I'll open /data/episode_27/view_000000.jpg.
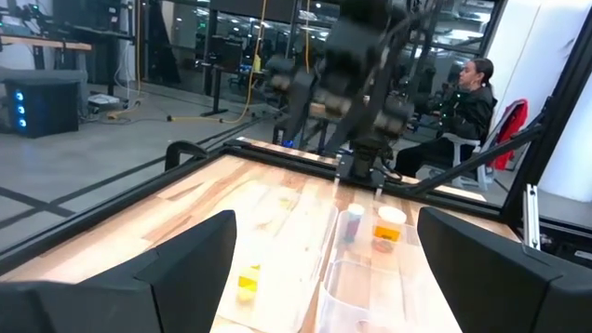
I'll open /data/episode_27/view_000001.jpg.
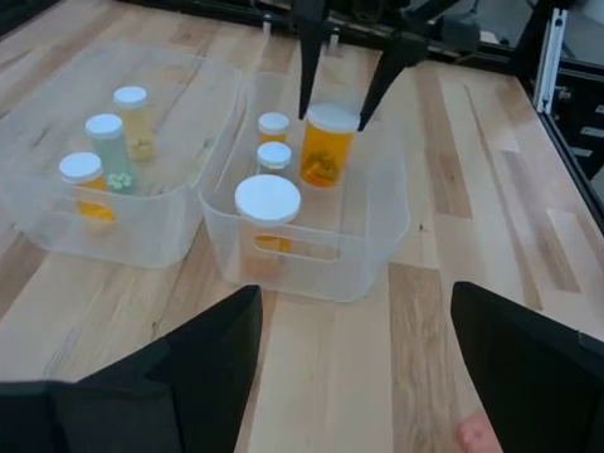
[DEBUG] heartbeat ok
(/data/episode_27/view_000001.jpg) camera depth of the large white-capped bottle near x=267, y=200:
28 centimetres.
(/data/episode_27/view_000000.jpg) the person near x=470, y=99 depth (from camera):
199 centimetres.
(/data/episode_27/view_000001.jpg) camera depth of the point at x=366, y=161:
44 centimetres.
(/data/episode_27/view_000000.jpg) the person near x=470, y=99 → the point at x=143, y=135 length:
317 centimetres.
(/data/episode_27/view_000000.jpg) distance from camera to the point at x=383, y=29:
31 centimetres.
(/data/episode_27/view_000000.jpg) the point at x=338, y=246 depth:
50 centimetres.
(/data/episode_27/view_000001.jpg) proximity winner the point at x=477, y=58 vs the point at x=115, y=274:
The point at x=115, y=274.
